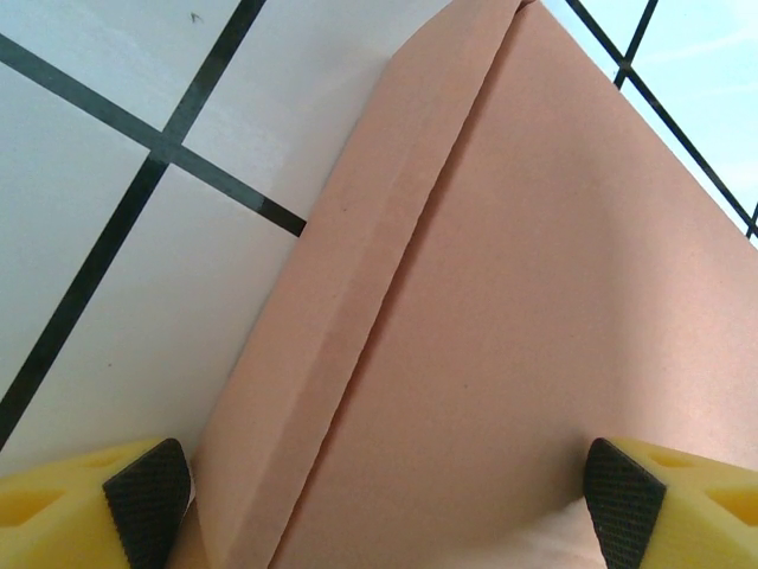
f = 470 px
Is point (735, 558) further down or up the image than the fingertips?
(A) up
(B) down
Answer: B
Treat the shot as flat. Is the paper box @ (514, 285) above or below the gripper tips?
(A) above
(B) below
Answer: A
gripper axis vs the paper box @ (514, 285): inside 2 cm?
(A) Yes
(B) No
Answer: B
